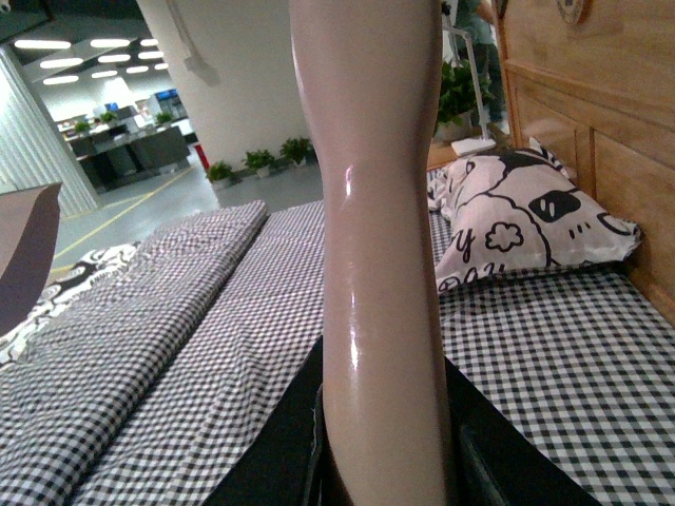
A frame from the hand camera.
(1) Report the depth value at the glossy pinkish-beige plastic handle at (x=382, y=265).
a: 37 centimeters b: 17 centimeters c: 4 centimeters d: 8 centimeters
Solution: d
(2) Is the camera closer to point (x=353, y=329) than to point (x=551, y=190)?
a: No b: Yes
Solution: b
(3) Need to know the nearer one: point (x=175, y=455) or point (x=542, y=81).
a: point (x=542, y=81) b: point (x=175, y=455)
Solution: b
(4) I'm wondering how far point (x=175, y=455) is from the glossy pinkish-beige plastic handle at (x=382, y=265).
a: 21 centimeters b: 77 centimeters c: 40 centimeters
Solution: b
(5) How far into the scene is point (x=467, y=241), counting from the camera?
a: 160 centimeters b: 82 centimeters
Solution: b
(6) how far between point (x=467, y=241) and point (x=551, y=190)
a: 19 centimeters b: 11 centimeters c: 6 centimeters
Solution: a
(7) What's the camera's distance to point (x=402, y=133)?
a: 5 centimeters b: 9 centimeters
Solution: b
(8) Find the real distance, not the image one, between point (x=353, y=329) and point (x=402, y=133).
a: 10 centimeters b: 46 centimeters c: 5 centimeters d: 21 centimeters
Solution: c
